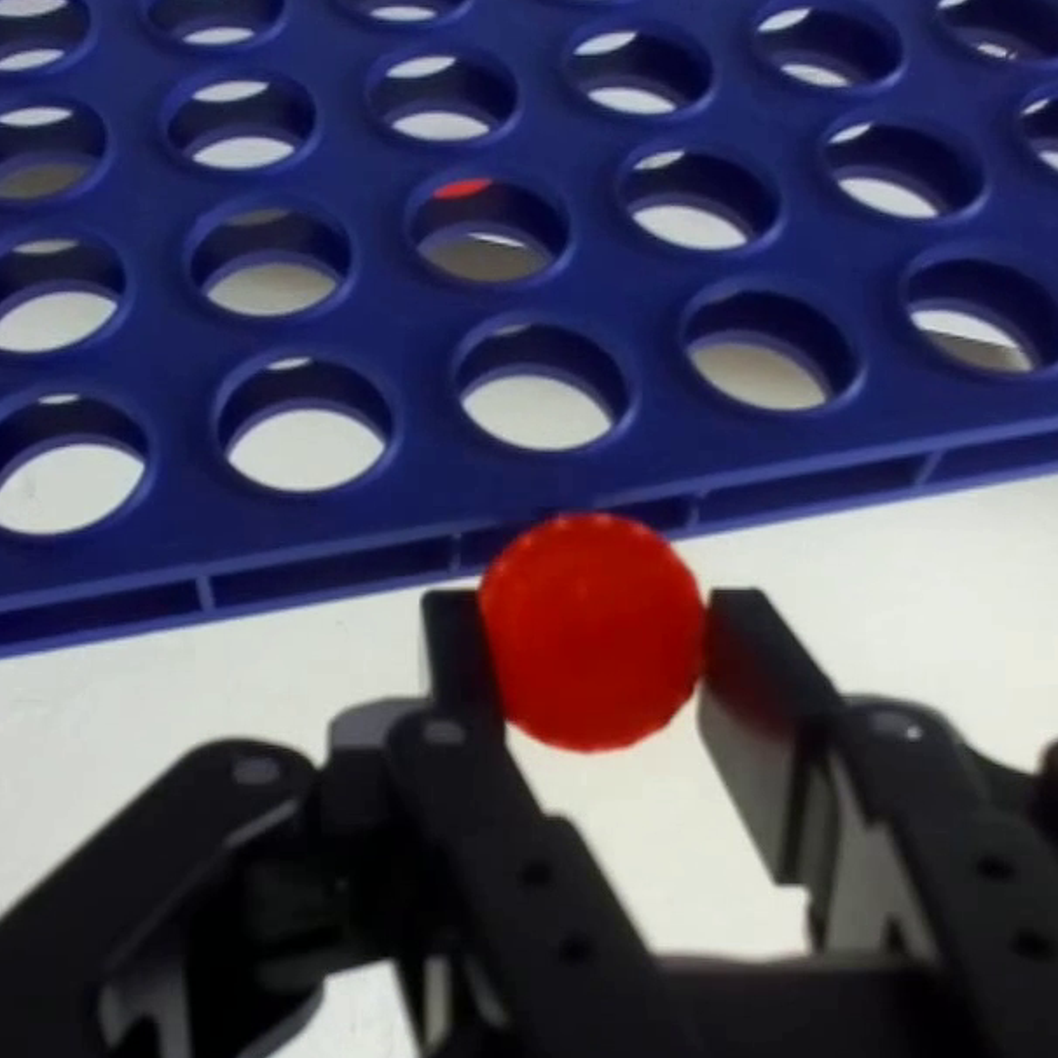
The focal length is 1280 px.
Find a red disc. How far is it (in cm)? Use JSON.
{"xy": [592, 604], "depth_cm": 16.1}
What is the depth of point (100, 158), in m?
0.207
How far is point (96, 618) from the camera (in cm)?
17.2
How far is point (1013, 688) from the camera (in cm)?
63.8
